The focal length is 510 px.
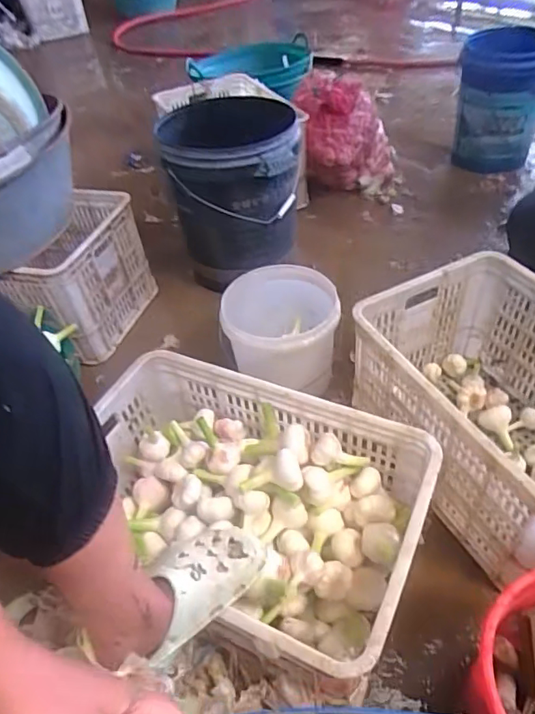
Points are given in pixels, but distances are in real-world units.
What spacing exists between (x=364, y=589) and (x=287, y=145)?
100.4 centimetres

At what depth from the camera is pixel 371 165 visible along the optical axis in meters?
1.855

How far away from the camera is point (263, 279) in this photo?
47.90 inches

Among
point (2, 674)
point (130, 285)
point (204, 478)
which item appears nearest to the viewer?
point (2, 674)

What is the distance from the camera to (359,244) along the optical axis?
1592 millimetres

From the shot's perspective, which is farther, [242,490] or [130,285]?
[130,285]

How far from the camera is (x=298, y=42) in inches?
91.05

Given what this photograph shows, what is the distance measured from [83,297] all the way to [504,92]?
1.464m

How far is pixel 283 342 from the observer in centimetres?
101.7

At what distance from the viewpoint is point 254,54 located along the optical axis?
2354mm

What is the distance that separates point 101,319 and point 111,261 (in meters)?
0.148

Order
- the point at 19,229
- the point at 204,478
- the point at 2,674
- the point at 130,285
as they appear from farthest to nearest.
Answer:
the point at 130,285 → the point at 19,229 → the point at 204,478 → the point at 2,674

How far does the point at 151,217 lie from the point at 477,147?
120.0 centimetres

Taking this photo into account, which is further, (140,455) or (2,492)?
(140,455)

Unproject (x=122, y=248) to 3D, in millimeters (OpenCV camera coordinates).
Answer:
(-379, -278, 1374)

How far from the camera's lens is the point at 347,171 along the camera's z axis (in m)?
1.762

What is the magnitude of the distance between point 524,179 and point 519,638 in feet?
5.517

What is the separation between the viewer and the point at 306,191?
5.947 ft

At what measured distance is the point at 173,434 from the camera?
0.917 m

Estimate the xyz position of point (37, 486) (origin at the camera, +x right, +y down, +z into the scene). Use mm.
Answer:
(-173, 98, 378)

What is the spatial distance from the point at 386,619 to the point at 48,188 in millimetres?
1059

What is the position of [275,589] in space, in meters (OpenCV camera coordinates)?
(0.012, 0.327, 0.687)

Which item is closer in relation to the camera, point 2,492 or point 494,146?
point 2,492
